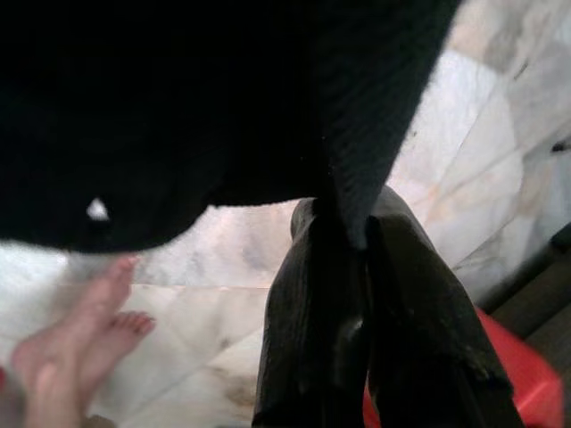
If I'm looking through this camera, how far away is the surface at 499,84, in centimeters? About 92.4cm
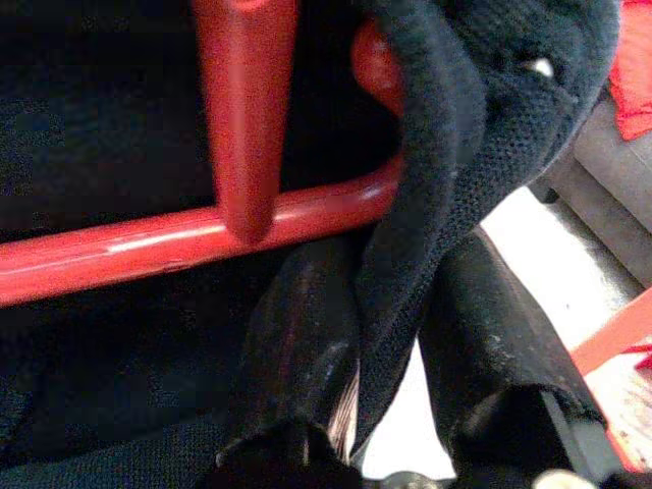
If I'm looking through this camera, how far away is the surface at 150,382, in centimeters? About 10.8cm
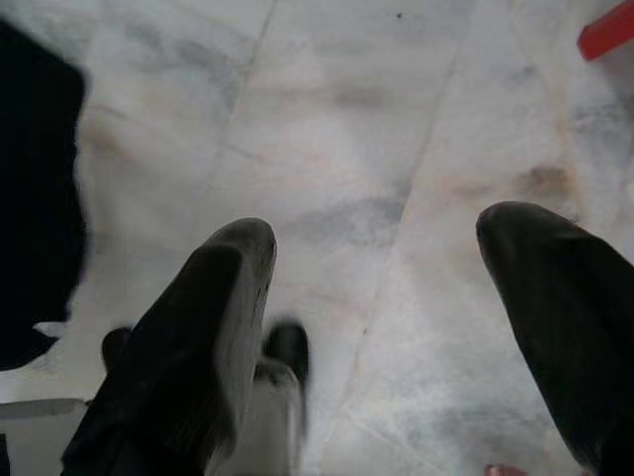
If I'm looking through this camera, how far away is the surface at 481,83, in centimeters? About 66.0cm
